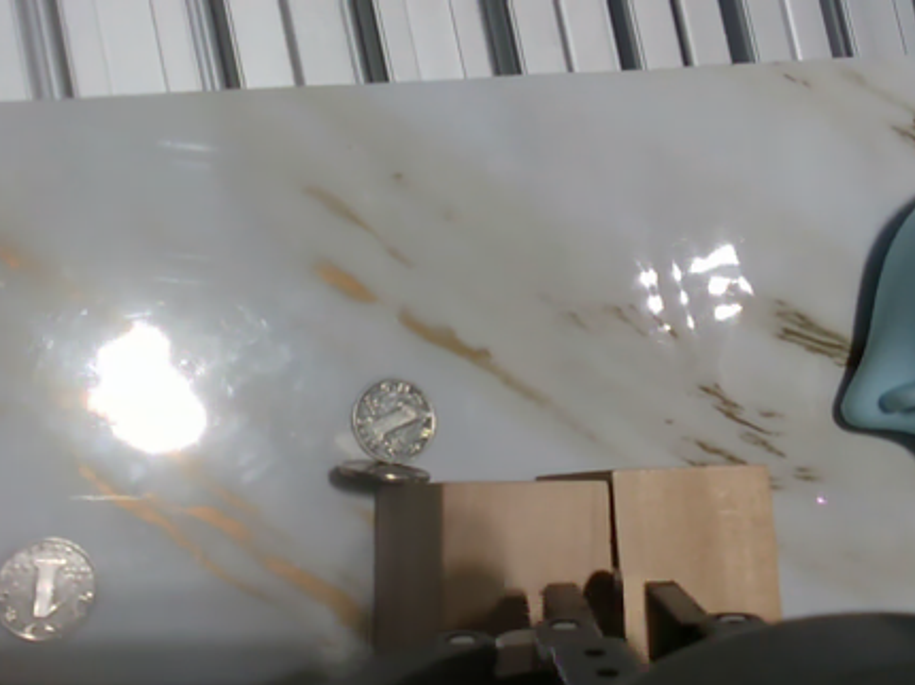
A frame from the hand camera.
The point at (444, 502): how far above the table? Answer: 1.9 inches
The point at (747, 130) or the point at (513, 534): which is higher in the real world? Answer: The point at (513, 534)
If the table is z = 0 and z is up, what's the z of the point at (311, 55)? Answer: 0.0 inches
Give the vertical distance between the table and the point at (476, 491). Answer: 1.9 inches
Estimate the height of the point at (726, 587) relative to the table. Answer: 1.9 inches
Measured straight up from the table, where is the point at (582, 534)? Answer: 1.9 inches
